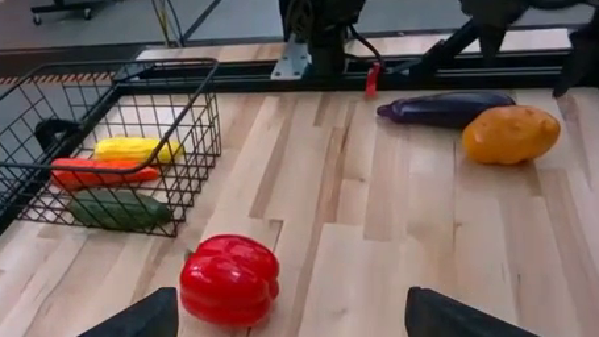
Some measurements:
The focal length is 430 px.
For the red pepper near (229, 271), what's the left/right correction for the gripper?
left by 0.032 meters
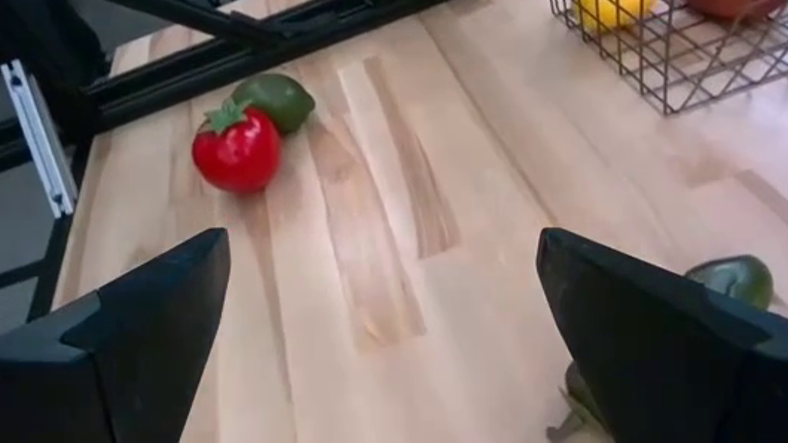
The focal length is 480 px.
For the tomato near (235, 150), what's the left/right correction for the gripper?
left by 0.096 meters
